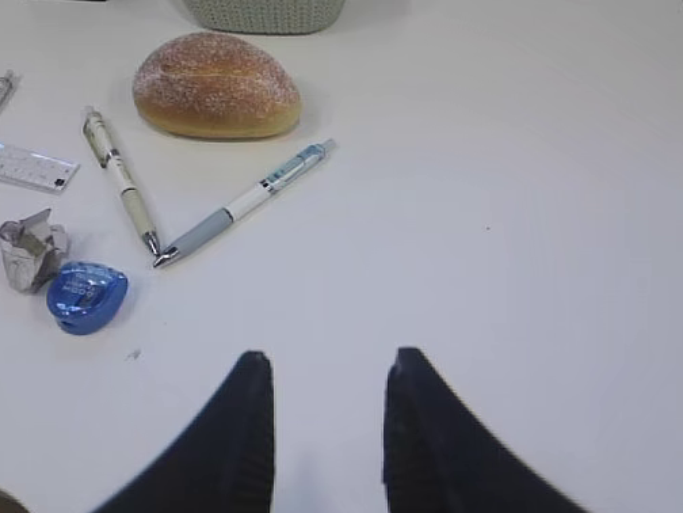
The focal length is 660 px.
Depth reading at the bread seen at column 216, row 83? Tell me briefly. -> Depth: 41.6 cm.
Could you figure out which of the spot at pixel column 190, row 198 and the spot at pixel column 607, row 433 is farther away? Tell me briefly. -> The spot at pixel column 190, row 198.
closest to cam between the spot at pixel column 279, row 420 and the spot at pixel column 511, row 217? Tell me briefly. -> Closer: the spot at pixel column 279, row 420
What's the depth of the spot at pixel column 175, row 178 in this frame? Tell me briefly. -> About 44.1 cm.
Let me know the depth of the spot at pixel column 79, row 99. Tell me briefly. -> Approximately 48.7 cm.
